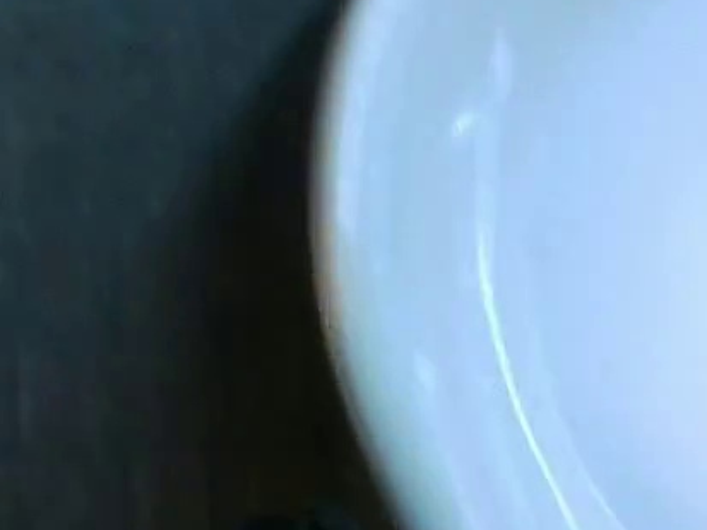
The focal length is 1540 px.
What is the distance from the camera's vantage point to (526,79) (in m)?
0.15

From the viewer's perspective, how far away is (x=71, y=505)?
0.14 metres

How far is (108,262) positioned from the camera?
0.481 ft

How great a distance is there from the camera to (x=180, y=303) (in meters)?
0.15

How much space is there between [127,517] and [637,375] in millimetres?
52

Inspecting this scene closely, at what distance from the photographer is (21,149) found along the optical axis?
0.14m

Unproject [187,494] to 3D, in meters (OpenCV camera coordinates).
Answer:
(-0.016, 0.022, 0.148)

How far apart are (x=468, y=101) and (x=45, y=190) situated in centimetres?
4.0

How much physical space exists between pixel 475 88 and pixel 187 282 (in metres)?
0.03

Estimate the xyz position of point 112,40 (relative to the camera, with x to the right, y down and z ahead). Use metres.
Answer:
(-0.023, -0.022, 0.149)

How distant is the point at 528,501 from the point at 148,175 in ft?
0.15

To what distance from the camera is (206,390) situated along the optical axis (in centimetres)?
15.0

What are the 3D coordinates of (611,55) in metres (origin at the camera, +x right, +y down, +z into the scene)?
(0.025, -0.021, 0.159)

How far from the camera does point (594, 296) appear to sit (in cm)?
15.7

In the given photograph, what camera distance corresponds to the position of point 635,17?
160 mm

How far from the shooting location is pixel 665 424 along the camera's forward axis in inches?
6.26

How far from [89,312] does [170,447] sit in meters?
0.01
